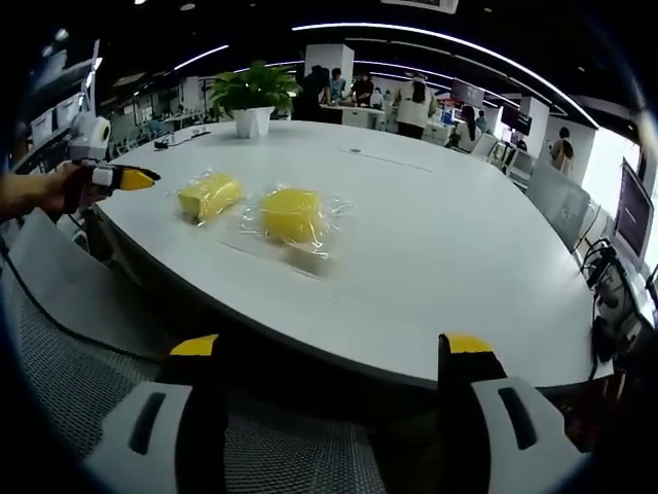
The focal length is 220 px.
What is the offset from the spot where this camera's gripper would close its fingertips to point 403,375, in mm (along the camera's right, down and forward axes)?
(49, 54, 20)

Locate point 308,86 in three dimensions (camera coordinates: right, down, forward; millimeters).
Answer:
(-342, -2439, 2743)

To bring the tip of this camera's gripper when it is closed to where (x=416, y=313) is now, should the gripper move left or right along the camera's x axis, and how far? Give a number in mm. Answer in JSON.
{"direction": "right", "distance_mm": 75}

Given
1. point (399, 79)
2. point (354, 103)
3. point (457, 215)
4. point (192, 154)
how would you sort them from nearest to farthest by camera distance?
point (457, 215) → point (192, 154) → point (354, 103) → point (399, 79)

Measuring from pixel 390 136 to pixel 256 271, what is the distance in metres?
0.967

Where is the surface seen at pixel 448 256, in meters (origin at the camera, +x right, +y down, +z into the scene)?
(0.163, 0.019, 0.268)

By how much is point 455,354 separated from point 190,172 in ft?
2.079

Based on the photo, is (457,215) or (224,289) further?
(457,215)

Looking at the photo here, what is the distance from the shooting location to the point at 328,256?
0.834ft

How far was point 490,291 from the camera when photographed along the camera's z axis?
21.8 centimetres

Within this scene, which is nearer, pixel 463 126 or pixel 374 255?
pixel 374 255

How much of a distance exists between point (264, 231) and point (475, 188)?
56.4cm

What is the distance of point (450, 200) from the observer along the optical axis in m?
0.415

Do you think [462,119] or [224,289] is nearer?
[224,289]

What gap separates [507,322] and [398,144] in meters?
0.803

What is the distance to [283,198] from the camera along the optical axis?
27.9 cm

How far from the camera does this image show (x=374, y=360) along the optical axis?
15.9 cm

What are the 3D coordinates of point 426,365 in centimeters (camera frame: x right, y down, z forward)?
(8.3, 10.7, 15.3)

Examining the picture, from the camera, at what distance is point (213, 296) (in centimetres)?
19.5

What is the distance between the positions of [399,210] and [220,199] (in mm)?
294

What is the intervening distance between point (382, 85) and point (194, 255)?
674.6 centimetres

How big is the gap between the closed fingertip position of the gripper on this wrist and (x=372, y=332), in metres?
0.063

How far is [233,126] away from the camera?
3.595 feet

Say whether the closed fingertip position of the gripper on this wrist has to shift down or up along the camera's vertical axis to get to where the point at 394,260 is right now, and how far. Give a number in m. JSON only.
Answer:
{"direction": "up", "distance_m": 0.033}

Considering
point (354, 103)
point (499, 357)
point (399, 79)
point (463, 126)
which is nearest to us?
point (499, 357)

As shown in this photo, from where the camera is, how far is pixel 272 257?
247 millimetres

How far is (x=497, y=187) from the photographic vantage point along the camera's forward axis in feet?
1.835
